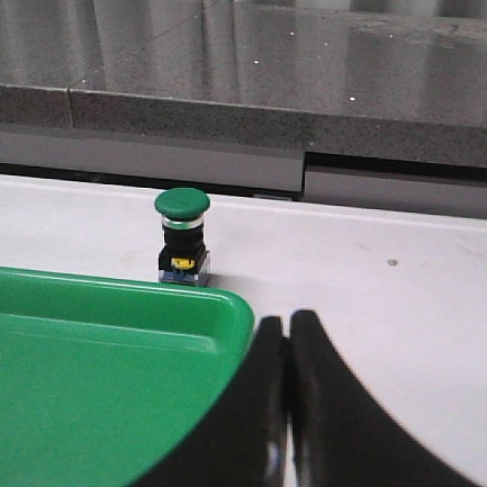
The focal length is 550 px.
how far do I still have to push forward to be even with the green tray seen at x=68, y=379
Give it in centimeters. 17.7
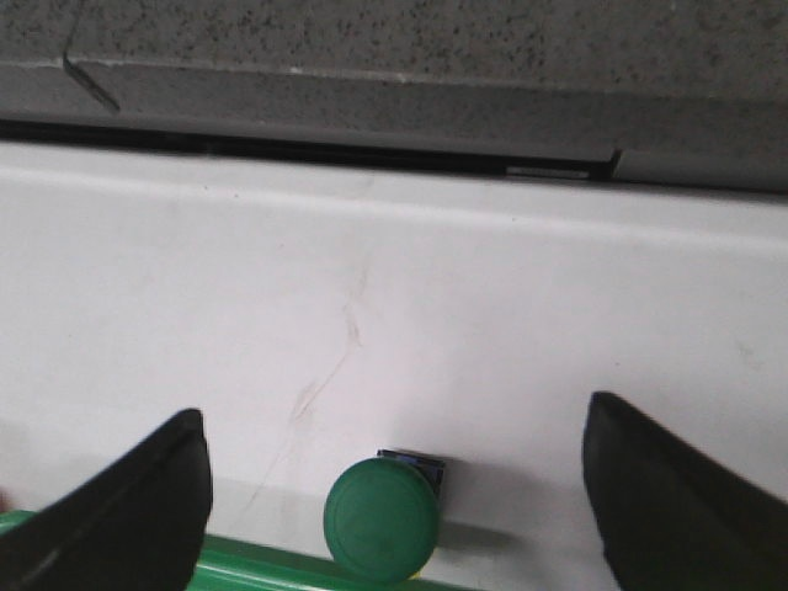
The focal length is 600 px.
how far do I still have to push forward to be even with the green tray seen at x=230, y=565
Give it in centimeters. 9.2
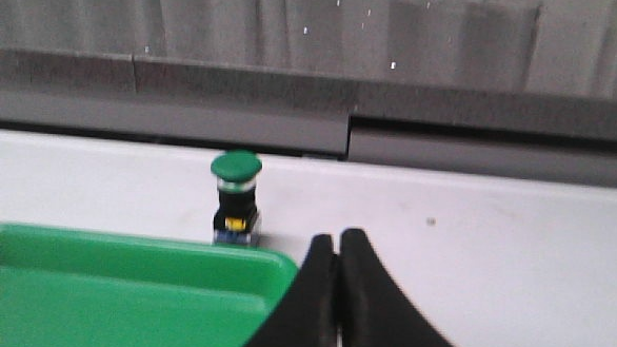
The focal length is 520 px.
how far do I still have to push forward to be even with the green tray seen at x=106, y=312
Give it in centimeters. 18.4
